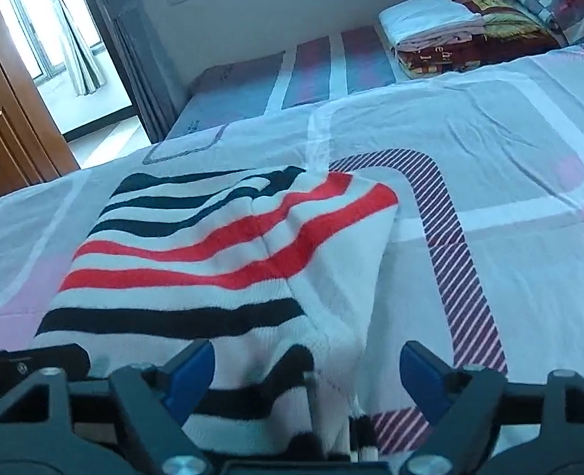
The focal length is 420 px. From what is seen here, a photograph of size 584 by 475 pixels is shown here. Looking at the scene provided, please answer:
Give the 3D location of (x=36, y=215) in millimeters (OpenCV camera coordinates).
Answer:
(-359, -35, 504)

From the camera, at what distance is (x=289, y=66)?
1.553 meters

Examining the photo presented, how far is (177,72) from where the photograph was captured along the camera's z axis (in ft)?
6.033

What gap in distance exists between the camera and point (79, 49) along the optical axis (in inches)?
122.26

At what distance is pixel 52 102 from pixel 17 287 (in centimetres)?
384.4

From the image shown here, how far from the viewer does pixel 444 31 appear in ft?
3.464

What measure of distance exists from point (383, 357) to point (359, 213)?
0.096m

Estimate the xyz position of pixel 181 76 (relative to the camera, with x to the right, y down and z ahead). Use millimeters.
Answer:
(-537, -777, 1854)

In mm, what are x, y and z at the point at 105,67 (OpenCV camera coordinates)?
(-1708, -1551, 3302)

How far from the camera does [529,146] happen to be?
30.4cm

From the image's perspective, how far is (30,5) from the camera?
284.4 cm

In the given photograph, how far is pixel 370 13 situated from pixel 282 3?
39.3cm

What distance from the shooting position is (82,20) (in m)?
3.035

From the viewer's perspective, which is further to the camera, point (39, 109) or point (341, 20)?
point (39, 109)

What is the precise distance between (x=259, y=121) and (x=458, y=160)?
25.5 centimetres

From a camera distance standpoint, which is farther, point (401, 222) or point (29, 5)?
point (29, 5)

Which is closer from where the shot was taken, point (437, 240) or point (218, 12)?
point (437, 240)

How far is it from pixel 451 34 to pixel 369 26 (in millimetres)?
728

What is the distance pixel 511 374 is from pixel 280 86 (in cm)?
136.7

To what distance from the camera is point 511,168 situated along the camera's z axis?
0.292 meters

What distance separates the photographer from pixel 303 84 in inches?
53.76

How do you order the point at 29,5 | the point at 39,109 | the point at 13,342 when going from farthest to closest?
the point at 29,5, the point at 39,109, the point at 13,342

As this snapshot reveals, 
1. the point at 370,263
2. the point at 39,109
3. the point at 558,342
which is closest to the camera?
the point at 558,342
